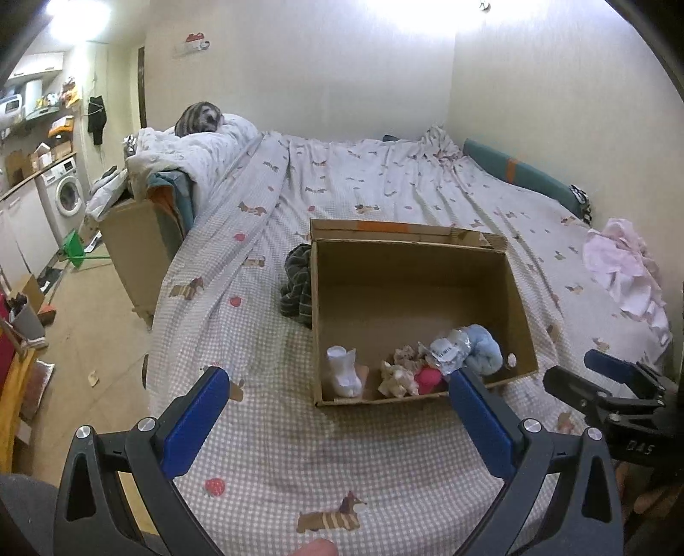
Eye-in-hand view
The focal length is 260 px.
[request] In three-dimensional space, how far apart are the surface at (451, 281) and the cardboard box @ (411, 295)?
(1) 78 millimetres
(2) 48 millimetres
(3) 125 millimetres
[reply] 1
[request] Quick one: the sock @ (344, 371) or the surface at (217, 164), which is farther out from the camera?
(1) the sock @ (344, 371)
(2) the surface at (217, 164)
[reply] 2
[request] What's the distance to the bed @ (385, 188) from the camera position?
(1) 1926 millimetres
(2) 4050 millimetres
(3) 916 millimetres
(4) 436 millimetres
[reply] 3
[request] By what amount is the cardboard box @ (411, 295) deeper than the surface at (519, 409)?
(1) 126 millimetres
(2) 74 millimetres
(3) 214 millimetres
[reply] 1
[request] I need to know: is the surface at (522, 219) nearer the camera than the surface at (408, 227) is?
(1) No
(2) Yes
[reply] 1
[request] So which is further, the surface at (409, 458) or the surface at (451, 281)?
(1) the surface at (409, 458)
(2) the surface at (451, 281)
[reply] 2
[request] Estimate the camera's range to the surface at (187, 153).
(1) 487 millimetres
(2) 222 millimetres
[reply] 1
